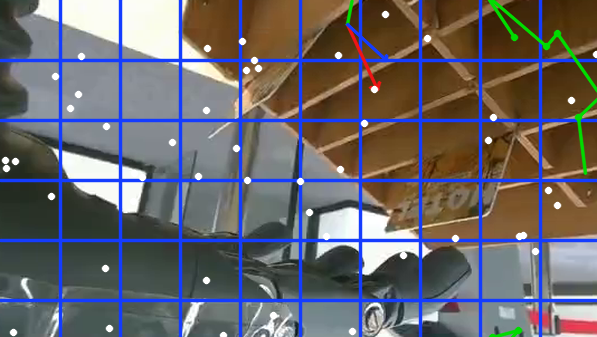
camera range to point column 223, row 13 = 23.5 cm
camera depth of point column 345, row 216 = 352.1 cm
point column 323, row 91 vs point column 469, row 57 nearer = point column 469, row 57
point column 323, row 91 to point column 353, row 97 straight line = 2.9 cm
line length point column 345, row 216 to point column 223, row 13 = 333.6 cm
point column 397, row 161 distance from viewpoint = 23.0 cm
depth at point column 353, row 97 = 23.4 cm
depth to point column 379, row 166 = 24.0 cm
